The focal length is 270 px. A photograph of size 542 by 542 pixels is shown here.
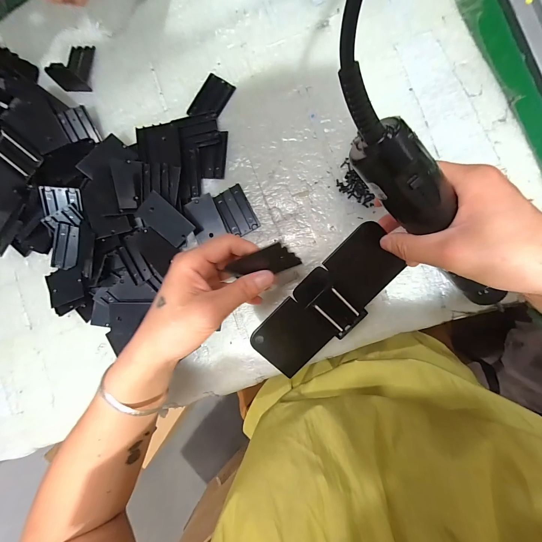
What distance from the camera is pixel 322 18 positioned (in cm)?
29.2

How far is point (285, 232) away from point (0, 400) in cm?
42.4

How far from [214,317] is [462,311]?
0.244m

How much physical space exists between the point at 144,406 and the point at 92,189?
233 millimetres

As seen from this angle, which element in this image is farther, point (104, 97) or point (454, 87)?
point (104, 97)

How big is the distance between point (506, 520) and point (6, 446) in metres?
0.516

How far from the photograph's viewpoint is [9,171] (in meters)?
0.313

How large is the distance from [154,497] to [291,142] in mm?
1399

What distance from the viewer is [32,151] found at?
31.4 centimetres

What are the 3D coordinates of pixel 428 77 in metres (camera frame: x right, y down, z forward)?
(0.162, -0.198, 0.273)

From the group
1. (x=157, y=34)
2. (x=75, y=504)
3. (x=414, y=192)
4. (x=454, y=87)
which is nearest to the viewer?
(x=414, y=192)

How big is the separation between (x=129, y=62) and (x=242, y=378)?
0.406 m

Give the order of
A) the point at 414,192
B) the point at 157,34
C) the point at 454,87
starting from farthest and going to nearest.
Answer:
the point at 157,34
the point at 454,87
the point at 414,192

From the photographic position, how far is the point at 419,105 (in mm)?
274

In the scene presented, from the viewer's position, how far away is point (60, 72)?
1.027 ft

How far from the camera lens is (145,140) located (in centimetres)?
30.9

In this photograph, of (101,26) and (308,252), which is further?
(101,26)

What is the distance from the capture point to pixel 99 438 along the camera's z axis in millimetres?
212

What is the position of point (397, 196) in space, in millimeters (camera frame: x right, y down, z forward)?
(81, -48, 171)

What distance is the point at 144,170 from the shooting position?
0.941 feet

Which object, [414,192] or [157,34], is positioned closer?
[414,192]

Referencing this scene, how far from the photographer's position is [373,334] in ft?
0.920

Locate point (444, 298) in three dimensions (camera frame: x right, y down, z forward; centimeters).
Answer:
(17.5, 2.8, 26.8)
